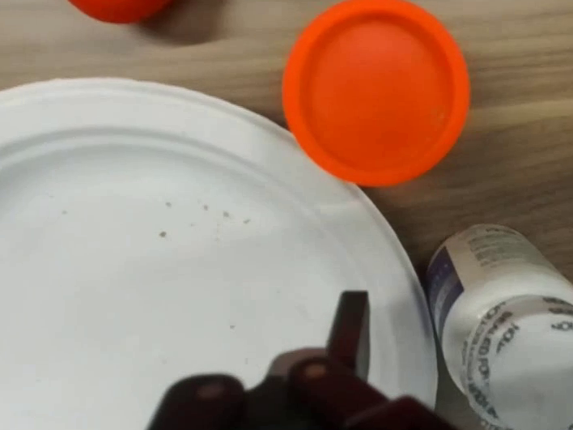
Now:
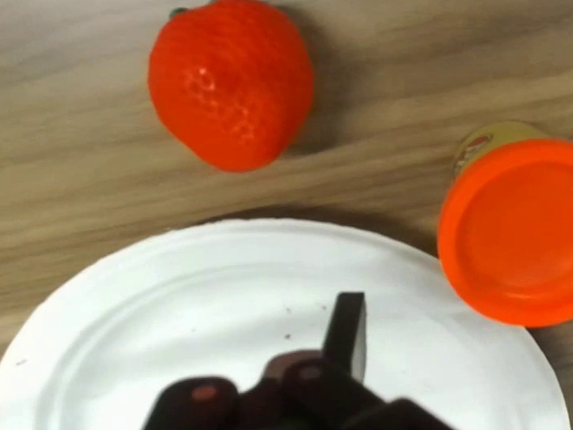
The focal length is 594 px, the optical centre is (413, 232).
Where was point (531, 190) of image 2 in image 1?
[373, 45]
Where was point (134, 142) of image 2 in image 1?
[13, 9]
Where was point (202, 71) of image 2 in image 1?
out of view
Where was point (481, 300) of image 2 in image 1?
[322, 153]
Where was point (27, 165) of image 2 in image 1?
out of view
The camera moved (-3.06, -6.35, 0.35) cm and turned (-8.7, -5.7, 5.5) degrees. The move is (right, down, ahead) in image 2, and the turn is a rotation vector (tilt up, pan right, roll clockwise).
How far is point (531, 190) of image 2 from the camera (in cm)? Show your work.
In image 1: (373, 45)
Lens distortion: small
With the camera's turn undone = (373, 45) rotated by (8.7, 5.7, -5.5) degrees = (408, -57)
Disparity in y = -57 - 190 = -247 px
Pixels from centre = -57 - 232 = -289 px
Depth = (focal length * move down - pixels from centre * move ahead) / disparity = (594 * (-6.35) - (-289) * 0.35) / (-247) = (-3771.9 - (-101.15)) / (-247) = -3670.75 / (-247) = 14.9 cm
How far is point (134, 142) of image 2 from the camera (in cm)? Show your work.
In image 1: (13, 9)
Lens distortion: small
With the camera's turn undone = (13, 9) rotated by (8.7, 5.7, -5.5) degrees = (48, -45)
Disparity in y = -45 - 142 = -187 px
Pixels from centre = -45 - 232 = -277 px
Depth = (focal length * move down - pixels from centre * move ahead) / disparity = (594 * (-6.35) - (-277) * 0.35) / (-187) = (-3771.9 - (-96.95)) / (-187) = -3674.95 / (-187) = 19.7 cm
